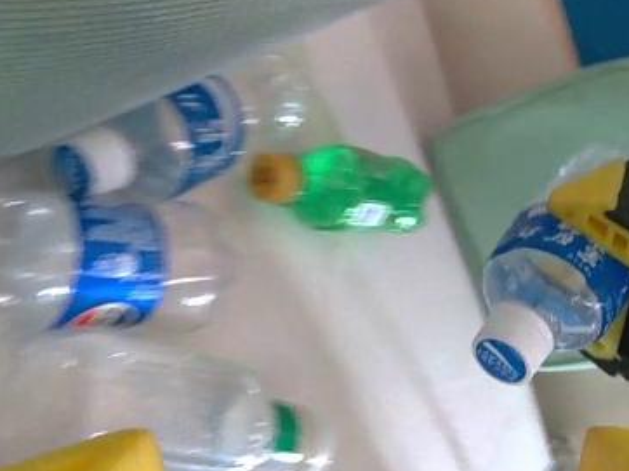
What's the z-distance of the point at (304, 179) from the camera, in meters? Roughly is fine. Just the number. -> 0.42
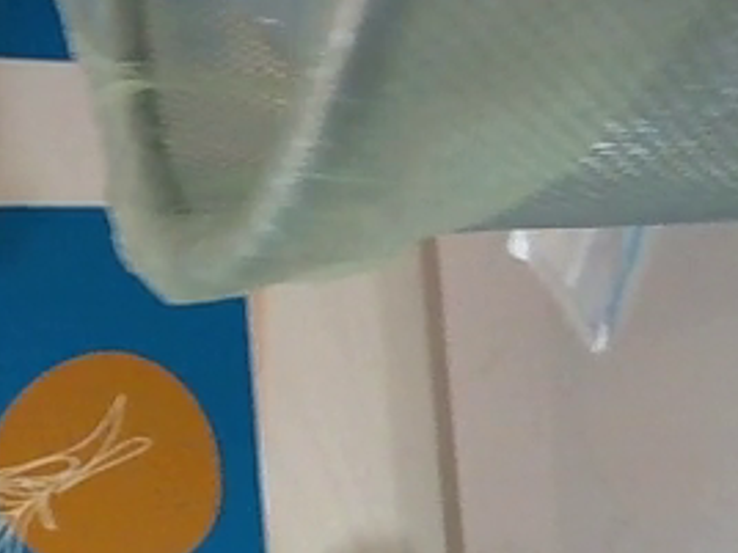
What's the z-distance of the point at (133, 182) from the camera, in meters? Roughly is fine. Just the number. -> 0.28
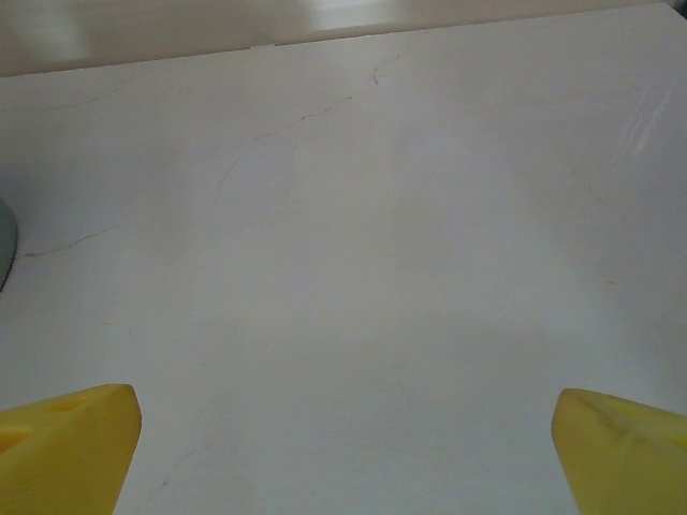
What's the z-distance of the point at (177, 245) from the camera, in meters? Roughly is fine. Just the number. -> 0.23
